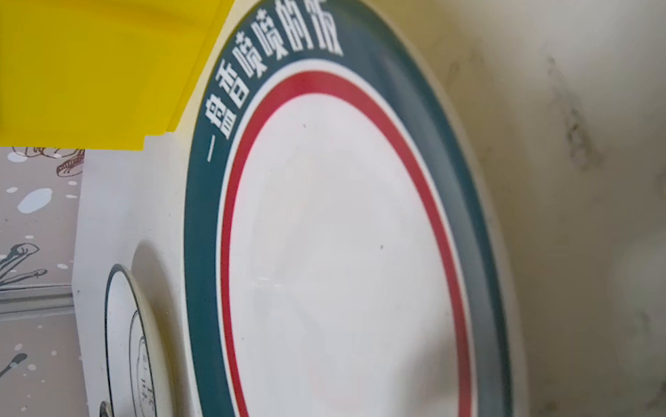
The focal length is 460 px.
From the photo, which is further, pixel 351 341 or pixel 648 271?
pixel 351 341

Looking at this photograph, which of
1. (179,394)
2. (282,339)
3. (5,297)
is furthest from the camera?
(5,297)

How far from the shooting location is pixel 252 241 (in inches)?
6.93

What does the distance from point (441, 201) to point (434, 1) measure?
0.04 m

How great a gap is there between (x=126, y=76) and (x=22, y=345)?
81.6cm

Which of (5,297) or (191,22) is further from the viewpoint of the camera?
(5,297)

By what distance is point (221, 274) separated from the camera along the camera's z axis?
0.644 feet

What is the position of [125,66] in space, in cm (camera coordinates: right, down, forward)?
(-8.9, -5.6, 23.4)

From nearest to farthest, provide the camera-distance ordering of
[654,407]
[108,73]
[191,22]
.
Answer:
1. [654,407]
2. [191,22]
3. [108,73]

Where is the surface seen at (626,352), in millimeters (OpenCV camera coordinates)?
(48, 22, 66)

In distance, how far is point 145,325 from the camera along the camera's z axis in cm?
29.8

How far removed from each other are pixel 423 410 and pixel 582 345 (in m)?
0.04

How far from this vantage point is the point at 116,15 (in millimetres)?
201

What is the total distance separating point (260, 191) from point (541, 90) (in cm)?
10.7

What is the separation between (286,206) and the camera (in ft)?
0.50

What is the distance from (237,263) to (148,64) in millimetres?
102

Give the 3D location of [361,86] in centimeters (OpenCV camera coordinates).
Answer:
(0.7, -2.5, 10.9)

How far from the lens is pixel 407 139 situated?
9.7cm

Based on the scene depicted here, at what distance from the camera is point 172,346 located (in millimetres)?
321

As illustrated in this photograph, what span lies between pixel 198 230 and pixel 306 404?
0.293 feet

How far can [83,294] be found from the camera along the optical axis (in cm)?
73.9

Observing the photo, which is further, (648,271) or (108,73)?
(108,73)

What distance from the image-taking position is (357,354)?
0.395 ft
